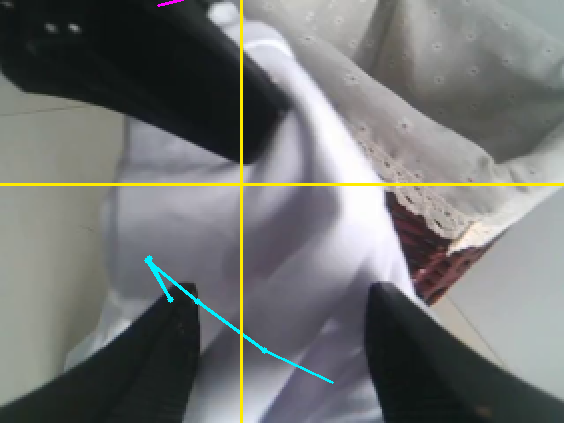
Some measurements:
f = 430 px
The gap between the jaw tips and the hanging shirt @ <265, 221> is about 3.3 centimetres.
